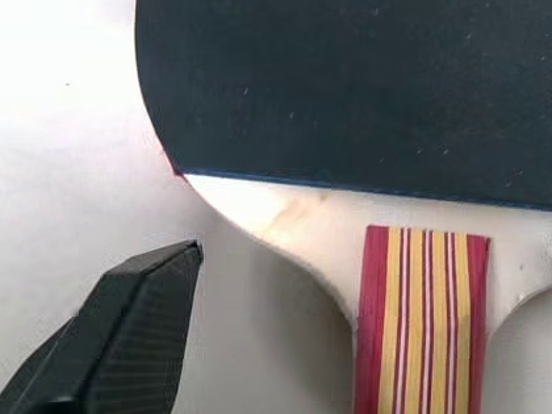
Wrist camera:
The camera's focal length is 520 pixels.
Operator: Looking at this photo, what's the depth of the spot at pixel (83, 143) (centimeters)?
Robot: 14.6 centimeters
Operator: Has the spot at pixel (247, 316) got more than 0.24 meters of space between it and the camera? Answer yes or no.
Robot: no
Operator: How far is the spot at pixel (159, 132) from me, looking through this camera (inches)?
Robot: 4.5 inches
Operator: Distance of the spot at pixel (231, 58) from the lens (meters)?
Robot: 0.116 meters
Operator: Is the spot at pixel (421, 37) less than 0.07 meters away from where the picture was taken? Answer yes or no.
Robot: no
